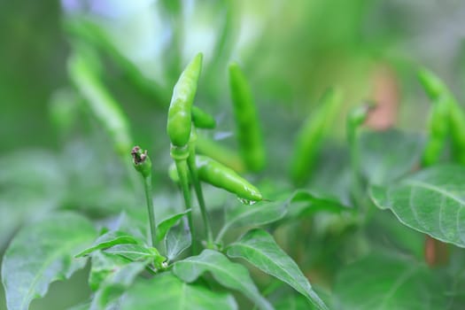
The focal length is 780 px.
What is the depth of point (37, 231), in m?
0.238
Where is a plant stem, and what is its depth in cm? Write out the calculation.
Location: (199, 194)
Edge pixels: (190, 143), (211, 247)
Span in pixels = √((211 - 190)² + (247 - 143)²) = 106 px
Actual span ≈ 2.8 cm
Distance = focal length × actual span / span in pixels = 780 × 2.8 / 106 = 20.6 cm
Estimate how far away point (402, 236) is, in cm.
26.7
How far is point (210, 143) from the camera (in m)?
0.311
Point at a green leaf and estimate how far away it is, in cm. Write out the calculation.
Location: (253, 215)
Edge pixels: (218, 234), (287, 205)
Span in pixels = √((287 - 218)² + (234 - 205)²) = 75 px
Actual span ≈ 2.1 cm
Distance = focal length × actual span / span in pixels = 780 × 2.1 / 75 = 21.8 cm
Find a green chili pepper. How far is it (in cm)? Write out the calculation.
Location: (246, 120)
Edge pixels: (234, 63), (256, 171)
Span in pixels = √((256 - 234)² + (171 - 63)²) = 110 px
Actual span ≈ 3.8 cm
Distance = focal length × actual span / span in pixels = 780 × 3.8 / 110 = 26.9 cm
